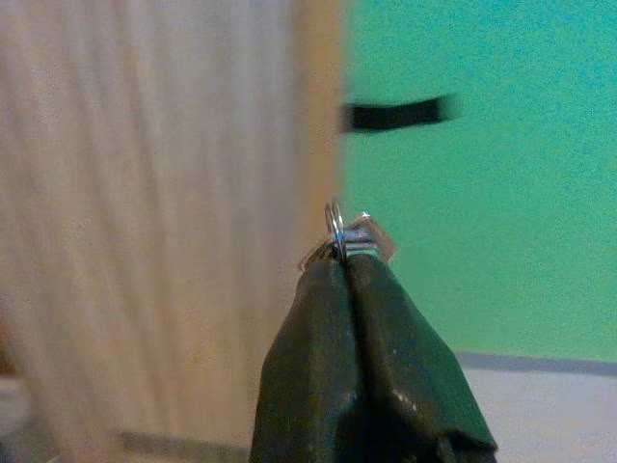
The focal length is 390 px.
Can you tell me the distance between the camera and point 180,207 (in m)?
0.489

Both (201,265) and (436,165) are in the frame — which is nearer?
(436,165)

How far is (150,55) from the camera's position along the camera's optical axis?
0.412m

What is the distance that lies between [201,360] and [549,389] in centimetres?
46.2

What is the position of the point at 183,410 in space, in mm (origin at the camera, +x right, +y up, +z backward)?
(-220, -309, -672)

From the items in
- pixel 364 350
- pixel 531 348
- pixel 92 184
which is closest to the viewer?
pixel 364 350

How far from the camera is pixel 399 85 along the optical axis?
260 millimetres

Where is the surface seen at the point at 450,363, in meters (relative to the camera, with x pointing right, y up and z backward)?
(0.022, -0.021, -0.064)

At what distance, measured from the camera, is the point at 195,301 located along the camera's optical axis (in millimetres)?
552

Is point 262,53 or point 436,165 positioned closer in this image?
point 436,165

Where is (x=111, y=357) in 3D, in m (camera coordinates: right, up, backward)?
(-0.327, -0.207, -0.638)

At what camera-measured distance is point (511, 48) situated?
9.72 inches

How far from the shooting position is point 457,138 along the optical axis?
27.1 cm

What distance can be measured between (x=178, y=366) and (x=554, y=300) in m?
0.531

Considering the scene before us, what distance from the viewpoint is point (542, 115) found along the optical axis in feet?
0.856

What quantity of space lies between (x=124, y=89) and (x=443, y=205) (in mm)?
362

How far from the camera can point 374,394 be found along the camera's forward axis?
0.194 ft

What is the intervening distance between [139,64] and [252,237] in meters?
0.229

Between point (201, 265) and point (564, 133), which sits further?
point (201, 265)

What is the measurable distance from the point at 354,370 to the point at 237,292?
0.491 meters

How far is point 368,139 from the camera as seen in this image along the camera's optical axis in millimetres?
274

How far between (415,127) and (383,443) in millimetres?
242

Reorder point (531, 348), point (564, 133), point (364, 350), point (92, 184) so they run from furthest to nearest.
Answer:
point (92, 184) → point (531, 348) → point (564, 133) → point (364, 350)
